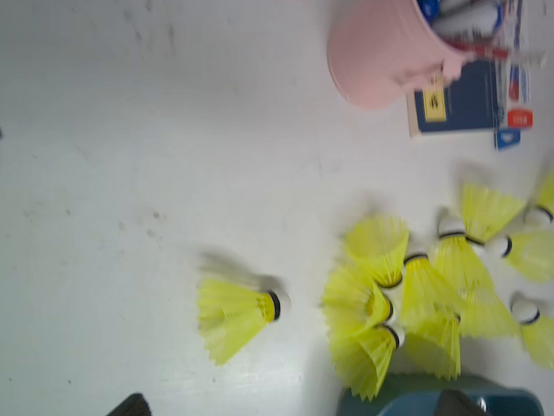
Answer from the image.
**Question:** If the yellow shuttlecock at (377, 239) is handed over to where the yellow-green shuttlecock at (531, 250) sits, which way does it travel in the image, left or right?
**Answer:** Right.

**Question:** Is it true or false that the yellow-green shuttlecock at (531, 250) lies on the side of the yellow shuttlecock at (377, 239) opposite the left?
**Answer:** True.

